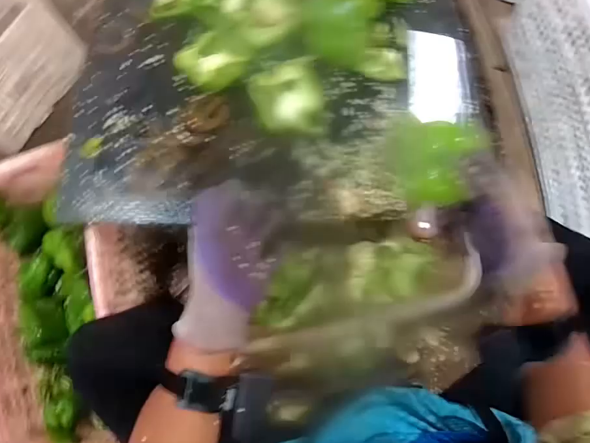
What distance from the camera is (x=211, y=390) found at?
0.323 metres

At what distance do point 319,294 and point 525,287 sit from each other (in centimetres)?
34.1

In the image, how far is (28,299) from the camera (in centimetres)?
65.4

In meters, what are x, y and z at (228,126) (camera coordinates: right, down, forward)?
(-0.088, -0.123, 0.512)

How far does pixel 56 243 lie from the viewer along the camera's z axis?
2.117 ft

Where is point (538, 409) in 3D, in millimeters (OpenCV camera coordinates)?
(221, 179, 291)

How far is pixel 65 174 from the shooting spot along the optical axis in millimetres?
511

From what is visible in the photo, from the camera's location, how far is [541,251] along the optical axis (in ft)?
0.941

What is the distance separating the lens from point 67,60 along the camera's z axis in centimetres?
80.4

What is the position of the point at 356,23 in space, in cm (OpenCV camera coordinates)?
(8.1, -25.8, 48.0)

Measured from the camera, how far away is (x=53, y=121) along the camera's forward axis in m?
0.843

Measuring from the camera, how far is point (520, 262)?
11.55 inches

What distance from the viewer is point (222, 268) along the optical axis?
359 mm
